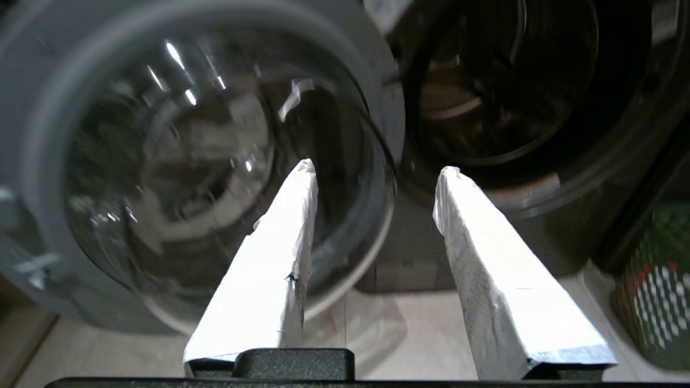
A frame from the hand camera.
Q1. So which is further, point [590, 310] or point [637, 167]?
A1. point [590, 310]

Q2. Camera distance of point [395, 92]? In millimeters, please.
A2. 542

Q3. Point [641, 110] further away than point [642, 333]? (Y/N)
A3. N

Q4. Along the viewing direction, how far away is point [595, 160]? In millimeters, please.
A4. 751

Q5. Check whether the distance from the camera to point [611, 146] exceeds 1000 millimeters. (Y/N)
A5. N

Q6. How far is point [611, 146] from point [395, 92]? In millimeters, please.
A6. 517

